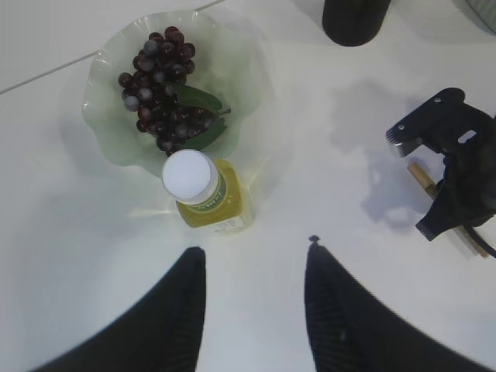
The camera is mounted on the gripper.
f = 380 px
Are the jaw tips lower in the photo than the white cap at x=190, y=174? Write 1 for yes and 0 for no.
1
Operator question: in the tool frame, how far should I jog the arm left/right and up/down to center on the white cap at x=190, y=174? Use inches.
left 1.8, then down 1.2
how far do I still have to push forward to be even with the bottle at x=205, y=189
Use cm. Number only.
15.9
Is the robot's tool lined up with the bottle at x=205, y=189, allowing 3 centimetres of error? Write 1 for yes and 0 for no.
0
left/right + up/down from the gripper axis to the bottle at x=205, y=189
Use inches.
left 1.4, then down 1.6
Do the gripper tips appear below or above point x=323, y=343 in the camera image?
above
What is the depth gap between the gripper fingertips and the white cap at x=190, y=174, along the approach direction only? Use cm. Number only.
16.3
